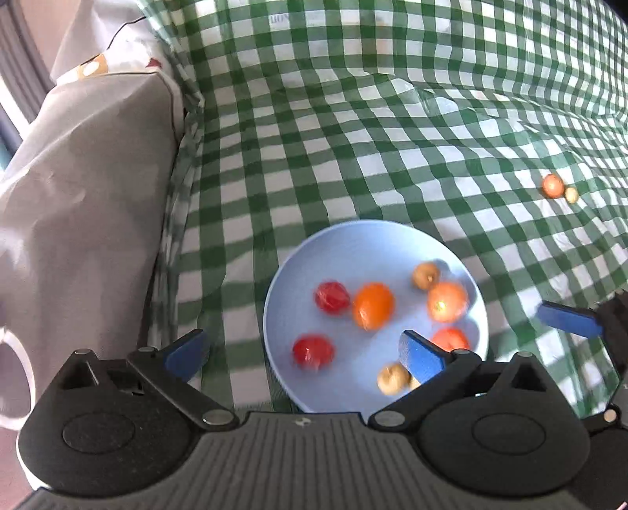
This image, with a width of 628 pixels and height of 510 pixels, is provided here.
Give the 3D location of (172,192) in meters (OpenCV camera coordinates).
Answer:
(-0.163, -0.084, 0.323)

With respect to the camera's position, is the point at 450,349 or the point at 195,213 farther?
the point at 195,213

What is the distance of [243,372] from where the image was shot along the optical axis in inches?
9.19

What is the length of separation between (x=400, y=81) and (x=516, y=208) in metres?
0.29

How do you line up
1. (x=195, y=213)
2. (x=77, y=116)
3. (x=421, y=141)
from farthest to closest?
(x=421, y=141) > (x=195, y=213) > (x=77, y=116)

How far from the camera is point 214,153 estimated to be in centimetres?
38.9

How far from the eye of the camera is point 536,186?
0.33 metres

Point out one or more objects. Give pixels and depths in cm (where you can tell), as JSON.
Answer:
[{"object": "green checked cloth", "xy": [353, 137], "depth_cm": 38.1}, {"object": "orange-red fruit", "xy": [552, 184]}, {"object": "grey cushion", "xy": [90, 177], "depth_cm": 19.6}, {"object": "blue plate", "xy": [353, 243], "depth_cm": 28.0}]

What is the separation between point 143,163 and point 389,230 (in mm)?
268

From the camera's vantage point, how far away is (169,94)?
0.31 metres

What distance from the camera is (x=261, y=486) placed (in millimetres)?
40

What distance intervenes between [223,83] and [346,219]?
0.33 metres

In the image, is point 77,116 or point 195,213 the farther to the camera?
point 195,213

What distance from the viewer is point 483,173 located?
13.53 inches

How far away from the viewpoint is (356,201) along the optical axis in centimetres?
32.8

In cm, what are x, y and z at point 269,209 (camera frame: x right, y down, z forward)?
(-4.0, -5.9, 32.4)

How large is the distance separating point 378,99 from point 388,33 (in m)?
0.14

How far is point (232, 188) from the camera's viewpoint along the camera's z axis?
1.138ft
